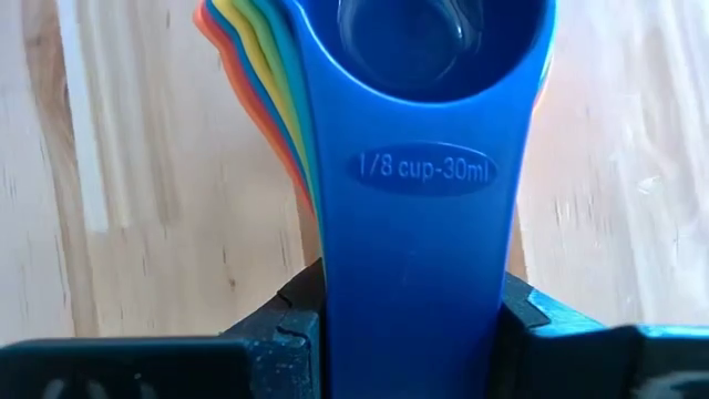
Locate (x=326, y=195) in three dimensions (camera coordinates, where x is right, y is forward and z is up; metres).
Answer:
(-0.006, 0.064, 0.001)

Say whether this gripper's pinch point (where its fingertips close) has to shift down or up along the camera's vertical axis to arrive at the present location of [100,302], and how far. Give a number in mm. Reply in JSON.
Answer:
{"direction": "down", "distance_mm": 23}

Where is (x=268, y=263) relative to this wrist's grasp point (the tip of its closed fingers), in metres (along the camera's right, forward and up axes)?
(-0.048, 0.036, -0.007)

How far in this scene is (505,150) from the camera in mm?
64

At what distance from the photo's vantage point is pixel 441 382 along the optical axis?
0.072 m

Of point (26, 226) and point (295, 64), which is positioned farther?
point (26, 226)

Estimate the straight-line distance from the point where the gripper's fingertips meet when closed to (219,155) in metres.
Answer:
0.086

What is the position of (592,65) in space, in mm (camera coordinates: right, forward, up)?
(94, 146, 55)

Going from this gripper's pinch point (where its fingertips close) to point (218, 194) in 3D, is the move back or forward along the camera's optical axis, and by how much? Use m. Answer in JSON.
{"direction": "forward", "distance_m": 0.037}

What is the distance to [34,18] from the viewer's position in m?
0.149

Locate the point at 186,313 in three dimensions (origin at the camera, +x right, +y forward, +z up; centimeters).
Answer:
(-7.2, 14.5, -4.6)

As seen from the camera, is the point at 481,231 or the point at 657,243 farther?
the point at 657,243

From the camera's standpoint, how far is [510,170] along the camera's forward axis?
2.54 inches

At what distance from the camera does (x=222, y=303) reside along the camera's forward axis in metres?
0.145

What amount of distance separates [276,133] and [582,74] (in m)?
0.131

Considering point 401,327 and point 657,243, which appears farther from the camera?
point 657,243

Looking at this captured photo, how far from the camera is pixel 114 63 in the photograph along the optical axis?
148 mm

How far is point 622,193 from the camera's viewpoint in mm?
145

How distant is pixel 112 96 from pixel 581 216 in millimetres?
199

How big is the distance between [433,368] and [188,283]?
0.113m

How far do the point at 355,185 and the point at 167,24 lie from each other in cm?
13.6

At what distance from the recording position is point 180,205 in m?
0.146

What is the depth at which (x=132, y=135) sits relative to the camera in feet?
0.483

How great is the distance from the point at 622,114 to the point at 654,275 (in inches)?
2.61

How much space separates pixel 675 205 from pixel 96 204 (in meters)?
0.236
